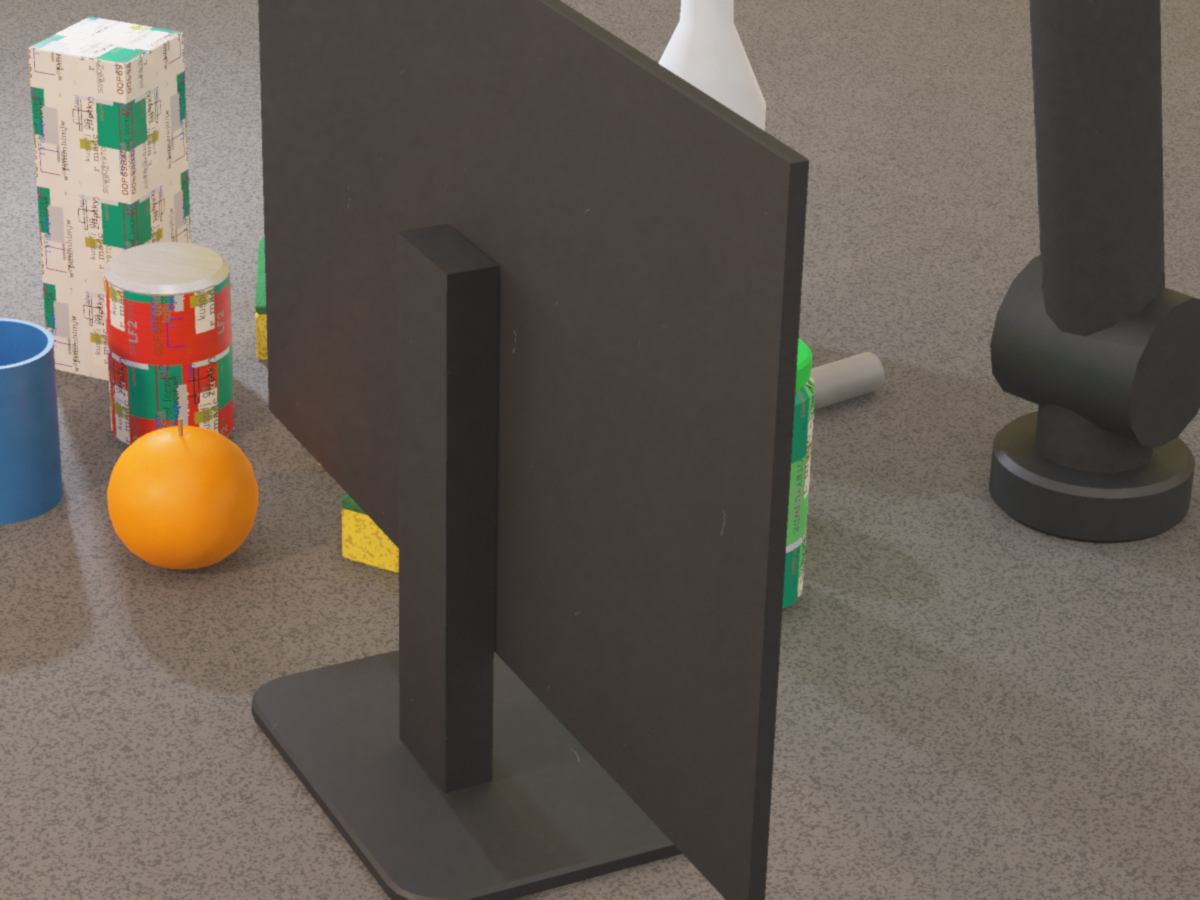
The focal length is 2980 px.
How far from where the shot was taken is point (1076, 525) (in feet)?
5.570

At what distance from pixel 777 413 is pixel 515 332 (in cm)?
23.3

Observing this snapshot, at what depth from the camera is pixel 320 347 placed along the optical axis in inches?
61.25

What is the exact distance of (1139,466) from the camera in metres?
1.716

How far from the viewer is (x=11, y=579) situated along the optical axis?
1.634 meters

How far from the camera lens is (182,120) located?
1.842m

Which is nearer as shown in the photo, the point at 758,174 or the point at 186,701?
the point at 758,174

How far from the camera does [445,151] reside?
1359 millimetres

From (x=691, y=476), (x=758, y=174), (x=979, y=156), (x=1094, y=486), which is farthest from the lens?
(x=979, y=156)

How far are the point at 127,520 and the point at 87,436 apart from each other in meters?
0.194

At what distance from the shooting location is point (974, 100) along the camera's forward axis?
2.385 metres

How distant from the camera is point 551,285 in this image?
1.281m

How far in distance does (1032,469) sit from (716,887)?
1.759ft

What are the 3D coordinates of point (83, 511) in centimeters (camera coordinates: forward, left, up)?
(170.8, 29.6, -3.5)

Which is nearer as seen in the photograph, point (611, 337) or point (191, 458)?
point (611, 337)

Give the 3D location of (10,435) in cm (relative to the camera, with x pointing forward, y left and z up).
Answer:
(167.0, 33.0, 0.8)

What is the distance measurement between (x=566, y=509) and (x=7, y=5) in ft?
4.548
